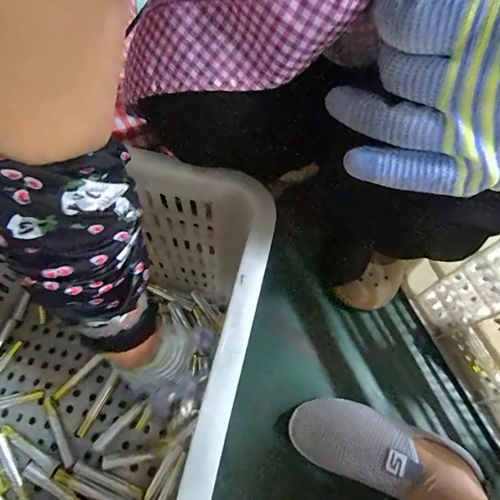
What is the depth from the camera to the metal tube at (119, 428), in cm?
44.3
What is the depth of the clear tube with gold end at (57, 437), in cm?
43.8
